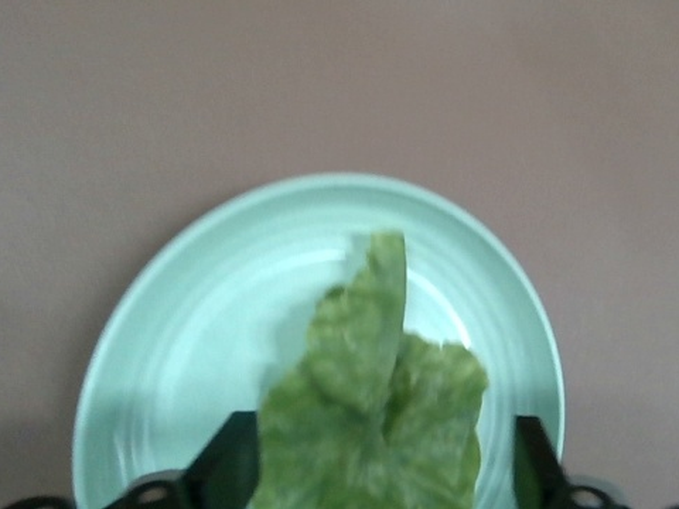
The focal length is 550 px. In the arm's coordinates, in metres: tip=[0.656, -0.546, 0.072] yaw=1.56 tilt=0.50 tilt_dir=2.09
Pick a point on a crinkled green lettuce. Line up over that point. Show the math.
Crinkled green lettuce: at (369, 455)
Spot straight below the gripper: (341, 427)
Offset right in the picture ≈ 0.010 m
Offset up in the picture ≈ -0.011 m
Picture right, in the arm's axes = (cos(yaw), sin(yaw)) = (cos(1.56), sin(1.56)) = (0.011, 1.000)
Picture up, in the arm's axes = (-sin(yaw), cos(yaw)) = (-1.000, 0.011)
Move = offset right × picture right + offset up × picture up = 0.010 × (0.011, 1.000) + (-0.011) × (-1.000, 0.011) = (0.011, 0.010) m
Target = tip + move = (0.656, -0.546) + (0.011, 0.010) = (0.667, -0.536) m
Distance to move = √(0.011² + 0.010²) = 0.015 m
Lined up before the move (within 0.02 m)? 0.015 < 0.02, so yes
